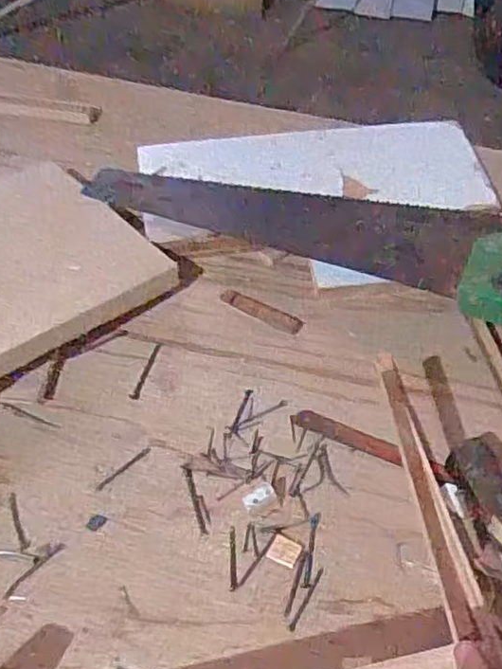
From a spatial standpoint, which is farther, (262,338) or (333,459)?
(262,338)

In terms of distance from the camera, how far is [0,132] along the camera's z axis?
2.017ft

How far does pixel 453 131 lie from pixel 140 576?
45.7 cm

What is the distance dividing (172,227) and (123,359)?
0.11m

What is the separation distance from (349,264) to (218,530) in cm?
21.0

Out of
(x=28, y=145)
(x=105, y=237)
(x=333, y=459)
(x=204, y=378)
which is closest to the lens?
(x=333, y=459)

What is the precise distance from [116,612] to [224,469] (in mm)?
103

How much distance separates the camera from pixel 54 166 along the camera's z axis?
0.58 m

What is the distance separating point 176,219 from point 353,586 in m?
0.30

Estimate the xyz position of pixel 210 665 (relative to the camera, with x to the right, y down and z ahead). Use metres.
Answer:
(-0.022, 0.178, 0.342)

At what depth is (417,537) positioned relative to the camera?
37.5 cm

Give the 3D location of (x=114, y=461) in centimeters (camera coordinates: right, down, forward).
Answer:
(-8.5, 8.1, 42.2)

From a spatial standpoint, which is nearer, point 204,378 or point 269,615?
point 269,615

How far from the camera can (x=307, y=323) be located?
48.3cm

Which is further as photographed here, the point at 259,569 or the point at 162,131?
the point at 162,131

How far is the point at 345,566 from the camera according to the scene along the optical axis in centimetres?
37.1

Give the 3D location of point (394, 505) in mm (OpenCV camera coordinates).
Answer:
(89, 106, 389)

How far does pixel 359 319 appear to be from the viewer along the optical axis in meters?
0.48

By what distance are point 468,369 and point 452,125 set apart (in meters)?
0.26

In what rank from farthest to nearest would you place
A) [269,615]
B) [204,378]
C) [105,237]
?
[105,237] → [204,378] → [269,615]

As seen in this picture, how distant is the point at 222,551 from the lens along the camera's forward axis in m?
0.38

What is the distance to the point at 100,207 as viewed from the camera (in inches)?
20.96

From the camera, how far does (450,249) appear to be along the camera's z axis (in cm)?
47.7
